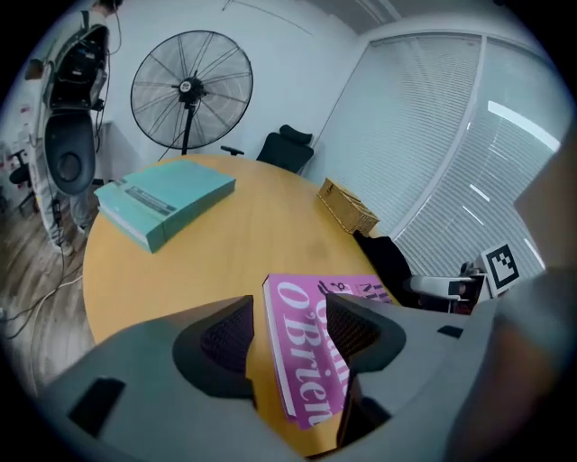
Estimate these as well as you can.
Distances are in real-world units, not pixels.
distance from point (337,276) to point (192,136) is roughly one hundred nine centimetres
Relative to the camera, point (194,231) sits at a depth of eighteen centimetres.
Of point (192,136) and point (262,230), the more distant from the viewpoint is point (192,136).
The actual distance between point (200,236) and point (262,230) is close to eleven centimetres.
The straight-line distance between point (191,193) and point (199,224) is six centimetres.
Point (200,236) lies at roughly eighteen centimetres from the camera.
